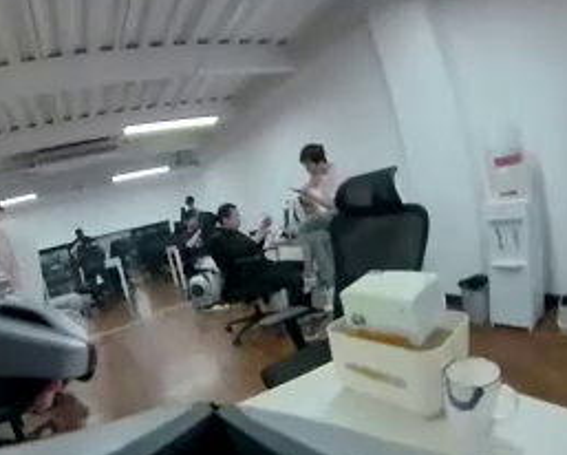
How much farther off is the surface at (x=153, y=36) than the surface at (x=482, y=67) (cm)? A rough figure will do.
59 centimeters
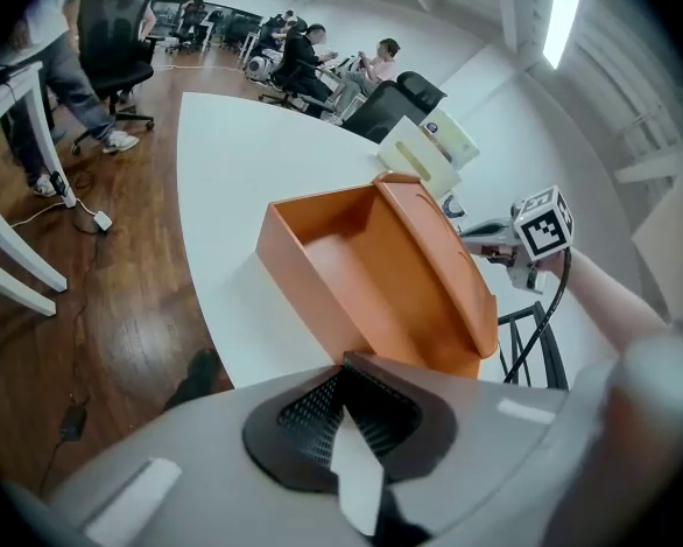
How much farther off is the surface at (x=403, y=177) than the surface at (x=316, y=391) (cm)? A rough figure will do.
12 centimeters
